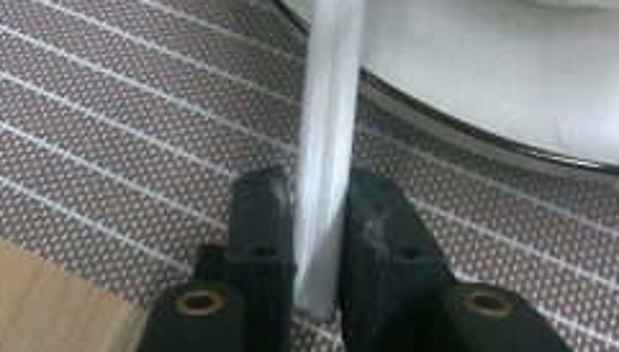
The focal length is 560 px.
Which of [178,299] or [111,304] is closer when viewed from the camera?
[178,299]

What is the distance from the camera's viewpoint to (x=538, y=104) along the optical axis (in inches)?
5.47

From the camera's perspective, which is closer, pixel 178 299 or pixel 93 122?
pixel 178 299

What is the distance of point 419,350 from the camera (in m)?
0.078

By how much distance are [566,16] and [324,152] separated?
0.297ft

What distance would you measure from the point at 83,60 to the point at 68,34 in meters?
0.010

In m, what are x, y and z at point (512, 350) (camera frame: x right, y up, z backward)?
(0.023, -0.020, -0.064)

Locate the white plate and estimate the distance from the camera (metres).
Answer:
(538, 104), 0.139 metres

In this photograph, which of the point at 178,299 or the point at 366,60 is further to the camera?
the point at 366,60

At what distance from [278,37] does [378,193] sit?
0.243 feet

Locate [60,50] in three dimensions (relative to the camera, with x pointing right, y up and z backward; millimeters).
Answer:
(-68, 34, -148)

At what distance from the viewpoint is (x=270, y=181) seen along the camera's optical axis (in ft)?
0.336

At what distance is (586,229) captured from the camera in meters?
0.137

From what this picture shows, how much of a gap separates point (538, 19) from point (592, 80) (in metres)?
0.021

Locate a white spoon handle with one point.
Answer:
(330, 83)

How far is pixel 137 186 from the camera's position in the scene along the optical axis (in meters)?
0.132

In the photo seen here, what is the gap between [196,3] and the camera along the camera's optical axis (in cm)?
15.7

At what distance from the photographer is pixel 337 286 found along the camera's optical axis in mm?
97

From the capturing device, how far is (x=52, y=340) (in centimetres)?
11.5
